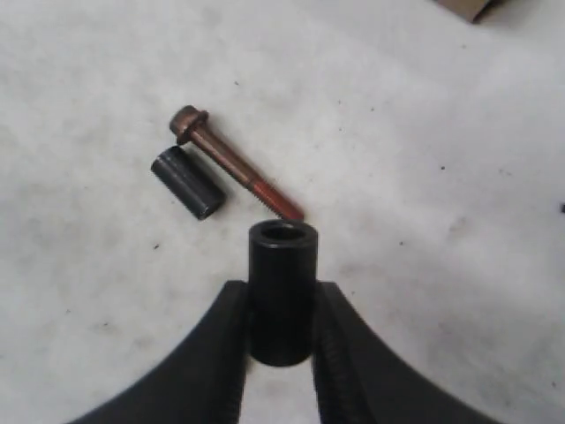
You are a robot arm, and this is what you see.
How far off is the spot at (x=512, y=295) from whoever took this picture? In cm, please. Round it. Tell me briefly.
Roughly 18 cm.
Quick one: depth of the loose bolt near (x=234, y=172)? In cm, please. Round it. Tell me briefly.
Estimated at 19 cm.
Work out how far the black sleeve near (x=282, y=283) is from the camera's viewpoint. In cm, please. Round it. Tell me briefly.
About 11 cm from the camera.
